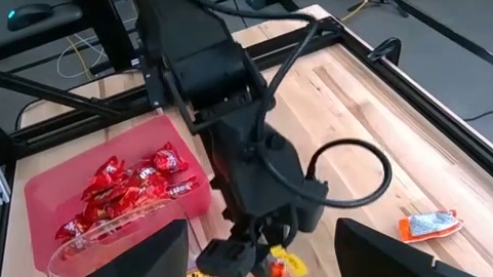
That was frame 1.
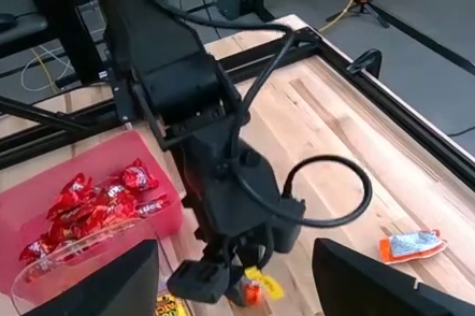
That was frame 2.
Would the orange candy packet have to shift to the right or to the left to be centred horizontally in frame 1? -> Left.
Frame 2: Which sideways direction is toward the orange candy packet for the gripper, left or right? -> Right.
